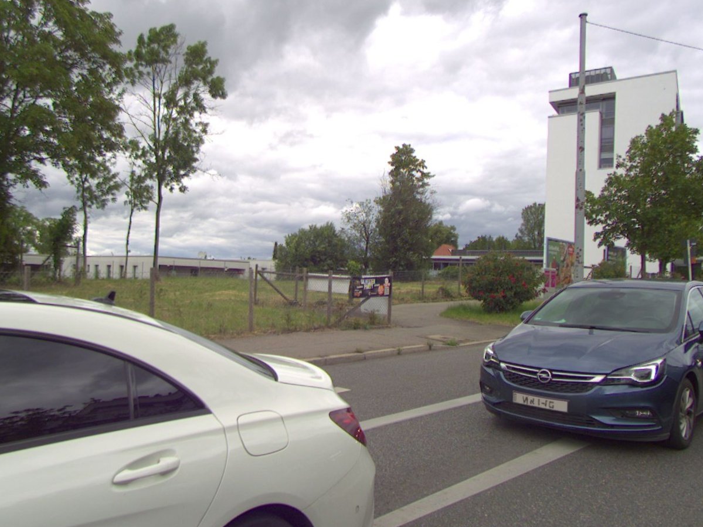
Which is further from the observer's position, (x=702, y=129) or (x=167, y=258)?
(x=167, y=258)

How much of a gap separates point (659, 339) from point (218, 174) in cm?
3029

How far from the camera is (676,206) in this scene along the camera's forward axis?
2751 cm

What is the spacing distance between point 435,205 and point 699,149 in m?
32.5

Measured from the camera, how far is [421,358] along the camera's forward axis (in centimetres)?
1029

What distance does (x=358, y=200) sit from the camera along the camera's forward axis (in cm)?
6023

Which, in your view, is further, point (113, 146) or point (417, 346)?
point (113, 146)

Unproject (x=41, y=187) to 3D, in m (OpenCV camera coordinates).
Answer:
(-12.60, -3.00, 22.30)

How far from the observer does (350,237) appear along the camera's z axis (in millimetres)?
61001

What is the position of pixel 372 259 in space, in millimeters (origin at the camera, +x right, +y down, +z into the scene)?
(1960, -358, 59464)

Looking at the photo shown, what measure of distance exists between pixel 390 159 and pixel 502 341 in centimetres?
6133

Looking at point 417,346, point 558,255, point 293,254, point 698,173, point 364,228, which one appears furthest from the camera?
point 364,228

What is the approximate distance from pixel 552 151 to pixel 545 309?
76617 mm

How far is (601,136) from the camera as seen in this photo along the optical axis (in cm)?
7567

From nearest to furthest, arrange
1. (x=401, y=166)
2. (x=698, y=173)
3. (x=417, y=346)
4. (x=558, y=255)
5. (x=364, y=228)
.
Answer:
(x=417, y=346) → (x=698, y=173) → (x=558, y=255) → (x=364, y=228) → (x=401, y=166)

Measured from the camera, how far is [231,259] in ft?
214

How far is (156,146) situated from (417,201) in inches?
1348

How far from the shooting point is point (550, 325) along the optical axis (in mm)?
6229

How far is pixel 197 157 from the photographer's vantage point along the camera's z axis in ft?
102

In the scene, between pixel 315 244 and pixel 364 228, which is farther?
pixel 364 228

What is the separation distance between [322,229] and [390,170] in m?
13.7

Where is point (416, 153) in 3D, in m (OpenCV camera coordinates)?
(7.25, -12.11, 68.19)

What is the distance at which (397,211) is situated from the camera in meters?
61.6
